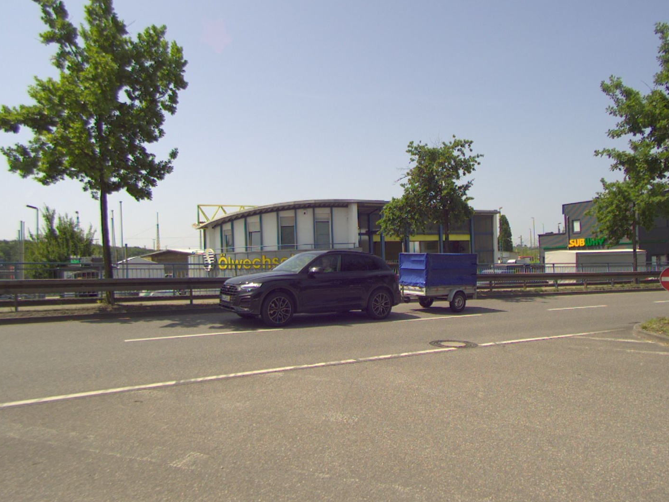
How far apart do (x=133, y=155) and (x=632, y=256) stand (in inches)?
938

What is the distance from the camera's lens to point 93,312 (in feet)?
36.1

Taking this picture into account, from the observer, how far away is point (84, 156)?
11535 millimetres

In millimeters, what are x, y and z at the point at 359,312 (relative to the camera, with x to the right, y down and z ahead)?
(675, 1586, 12460)

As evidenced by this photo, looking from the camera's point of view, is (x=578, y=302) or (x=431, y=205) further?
(x=431, y=205)

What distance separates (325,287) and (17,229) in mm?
21467

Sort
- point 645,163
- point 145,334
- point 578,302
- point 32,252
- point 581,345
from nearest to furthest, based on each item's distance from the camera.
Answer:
1. point 581,345
2. point 145,334
3. point 645,163
4. point 578,302
5. point 32,252

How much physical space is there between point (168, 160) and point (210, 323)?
16.5 ft

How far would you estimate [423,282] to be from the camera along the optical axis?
550 inches

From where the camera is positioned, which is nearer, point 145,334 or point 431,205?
point 145,334

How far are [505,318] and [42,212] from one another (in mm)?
30471

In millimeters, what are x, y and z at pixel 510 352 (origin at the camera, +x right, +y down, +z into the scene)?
(2831, 1569, 7455)

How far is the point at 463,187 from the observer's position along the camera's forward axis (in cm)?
1899

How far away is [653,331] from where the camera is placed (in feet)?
30.1

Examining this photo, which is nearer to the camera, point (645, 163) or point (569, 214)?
point (645, 163)

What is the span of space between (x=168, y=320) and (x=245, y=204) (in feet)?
68.2

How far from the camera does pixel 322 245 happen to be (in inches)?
1161

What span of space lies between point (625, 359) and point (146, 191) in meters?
11.3

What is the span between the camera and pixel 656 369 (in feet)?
21.1

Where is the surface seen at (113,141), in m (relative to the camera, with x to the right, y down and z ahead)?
(-5.27, -2.49, 11.33)

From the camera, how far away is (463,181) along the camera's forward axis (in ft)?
62.2

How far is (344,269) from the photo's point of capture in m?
11.2

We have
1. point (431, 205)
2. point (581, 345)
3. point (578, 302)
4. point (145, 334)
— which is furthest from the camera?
point (431, 205)
